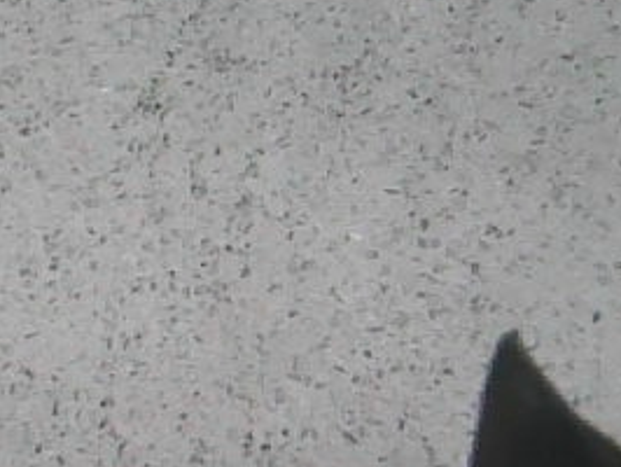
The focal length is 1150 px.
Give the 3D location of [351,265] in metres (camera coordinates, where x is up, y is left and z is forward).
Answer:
(-0.007, -0.009, 0.268)

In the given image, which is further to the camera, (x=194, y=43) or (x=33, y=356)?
(x=194, y=43)

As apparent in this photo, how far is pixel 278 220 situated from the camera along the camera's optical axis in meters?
0.272

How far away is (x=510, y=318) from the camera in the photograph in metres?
0.266

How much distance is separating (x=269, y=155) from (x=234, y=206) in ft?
0.054

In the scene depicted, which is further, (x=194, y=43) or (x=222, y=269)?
(x=194, y=43)

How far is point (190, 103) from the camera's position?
284 millimetres

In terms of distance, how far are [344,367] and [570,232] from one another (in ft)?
0.205

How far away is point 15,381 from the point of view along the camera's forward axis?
0.815 feet

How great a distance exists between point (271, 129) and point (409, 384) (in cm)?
7.0

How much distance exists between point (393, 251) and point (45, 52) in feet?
0.331

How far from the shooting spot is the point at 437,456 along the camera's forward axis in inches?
9.87

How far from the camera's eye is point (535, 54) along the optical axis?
0.298m

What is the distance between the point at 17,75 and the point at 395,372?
0.118 meters

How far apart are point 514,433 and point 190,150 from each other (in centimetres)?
18.2

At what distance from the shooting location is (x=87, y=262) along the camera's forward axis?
0.861ft

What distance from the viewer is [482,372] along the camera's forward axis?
26.0 cm

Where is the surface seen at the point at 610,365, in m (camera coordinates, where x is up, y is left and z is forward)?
(-0.028, -0.063, 0.263)

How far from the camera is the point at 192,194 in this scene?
27.2cm

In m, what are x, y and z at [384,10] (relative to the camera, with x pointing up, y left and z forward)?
(0.058, -0.019, 0.301)
